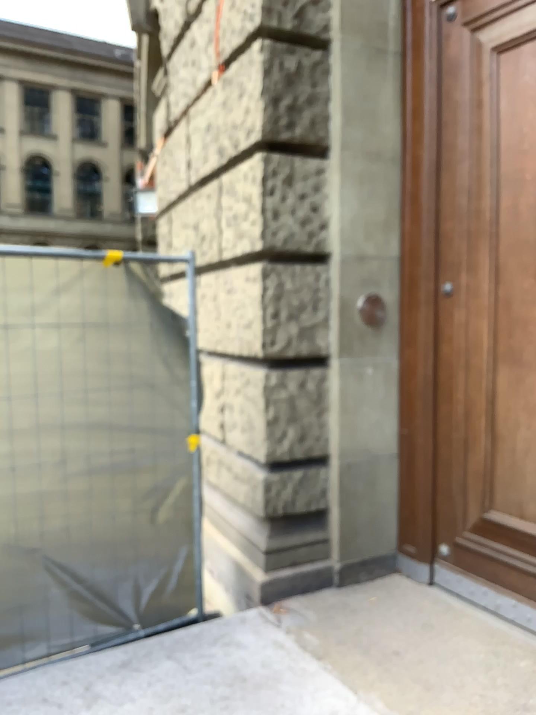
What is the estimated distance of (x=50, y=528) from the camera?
2955 mm

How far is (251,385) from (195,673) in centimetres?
129

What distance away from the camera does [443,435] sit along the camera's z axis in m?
2.93

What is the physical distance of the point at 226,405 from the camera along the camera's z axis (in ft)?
10.5

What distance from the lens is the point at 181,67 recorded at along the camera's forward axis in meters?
4.04

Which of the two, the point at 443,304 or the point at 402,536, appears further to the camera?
the point at 402,536

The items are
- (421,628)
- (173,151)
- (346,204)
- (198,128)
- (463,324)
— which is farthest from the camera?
(173,151)

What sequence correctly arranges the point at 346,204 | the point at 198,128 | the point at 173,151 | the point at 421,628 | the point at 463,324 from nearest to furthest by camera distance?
the point at 421,628 < the point at 463,324 < the point at 346,204 < the point at 198,128 < the point at 173,151

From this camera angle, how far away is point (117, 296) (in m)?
2.82

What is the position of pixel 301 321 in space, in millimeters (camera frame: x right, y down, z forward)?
(158, -167, 2959)

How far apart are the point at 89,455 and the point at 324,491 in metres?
1.18

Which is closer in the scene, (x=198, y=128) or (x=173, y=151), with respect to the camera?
(x=198, y=128)

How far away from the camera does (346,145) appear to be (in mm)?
2984

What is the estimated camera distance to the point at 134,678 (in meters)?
2.33

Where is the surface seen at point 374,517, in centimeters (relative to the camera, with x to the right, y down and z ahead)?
(54, 84, 315)

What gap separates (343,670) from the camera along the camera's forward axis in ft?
7.67

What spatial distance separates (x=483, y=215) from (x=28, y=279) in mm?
2016

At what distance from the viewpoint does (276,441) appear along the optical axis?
2.94 metres

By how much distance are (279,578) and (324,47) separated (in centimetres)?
258

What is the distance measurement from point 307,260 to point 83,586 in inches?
75.8

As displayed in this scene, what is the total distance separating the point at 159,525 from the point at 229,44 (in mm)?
2465

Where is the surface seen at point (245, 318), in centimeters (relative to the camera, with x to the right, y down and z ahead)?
(-12, -18, 303)

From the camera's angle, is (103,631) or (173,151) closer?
(103,631)
